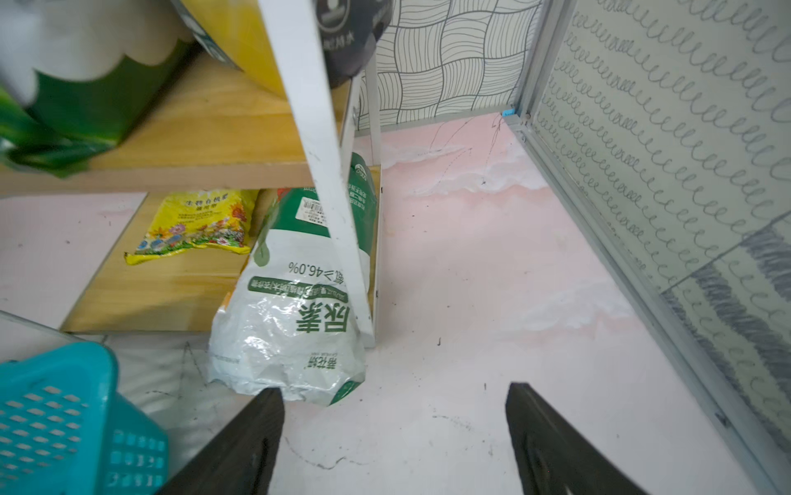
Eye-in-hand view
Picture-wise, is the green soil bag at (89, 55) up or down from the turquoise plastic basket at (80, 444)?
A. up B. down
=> A
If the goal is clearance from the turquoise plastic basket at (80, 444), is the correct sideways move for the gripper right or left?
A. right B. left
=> A
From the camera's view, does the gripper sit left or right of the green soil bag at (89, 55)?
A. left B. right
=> B
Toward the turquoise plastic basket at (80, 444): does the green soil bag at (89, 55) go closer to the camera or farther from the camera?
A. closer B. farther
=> B
